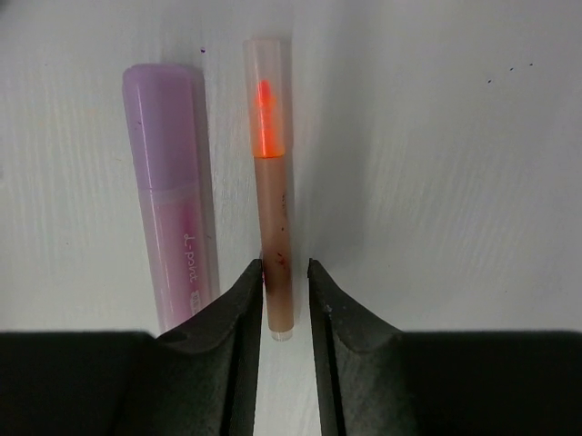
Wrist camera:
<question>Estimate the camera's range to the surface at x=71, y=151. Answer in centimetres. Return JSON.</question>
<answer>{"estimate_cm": 14.1}</answer>
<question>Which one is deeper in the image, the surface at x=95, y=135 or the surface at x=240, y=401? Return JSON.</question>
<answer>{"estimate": "surface at x=95, y=135"}</answer>
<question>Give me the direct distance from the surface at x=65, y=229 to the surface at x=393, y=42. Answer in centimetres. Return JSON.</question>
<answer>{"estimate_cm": 15.2}</answer>
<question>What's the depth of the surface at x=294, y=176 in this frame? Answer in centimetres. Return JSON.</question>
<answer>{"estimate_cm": 13.9}</answer>
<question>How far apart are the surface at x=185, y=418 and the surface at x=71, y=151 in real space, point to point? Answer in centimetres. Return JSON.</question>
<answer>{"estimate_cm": 12.7}</answer>
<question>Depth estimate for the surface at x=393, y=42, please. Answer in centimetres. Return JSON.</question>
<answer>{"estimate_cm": 12.1}</answer>
